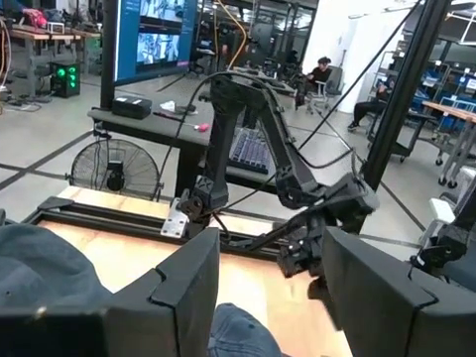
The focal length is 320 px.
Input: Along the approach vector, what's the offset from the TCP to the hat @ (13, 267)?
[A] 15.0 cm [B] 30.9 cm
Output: A
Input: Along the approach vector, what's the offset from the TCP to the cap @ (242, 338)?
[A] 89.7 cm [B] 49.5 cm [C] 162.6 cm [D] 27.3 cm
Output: D
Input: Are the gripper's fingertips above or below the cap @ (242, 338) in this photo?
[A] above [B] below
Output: A
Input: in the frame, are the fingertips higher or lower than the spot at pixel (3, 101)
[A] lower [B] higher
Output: A
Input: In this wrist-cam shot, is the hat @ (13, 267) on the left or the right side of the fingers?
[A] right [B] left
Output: B
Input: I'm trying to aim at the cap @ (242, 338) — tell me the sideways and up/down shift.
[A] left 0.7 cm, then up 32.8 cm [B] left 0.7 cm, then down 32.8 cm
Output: B
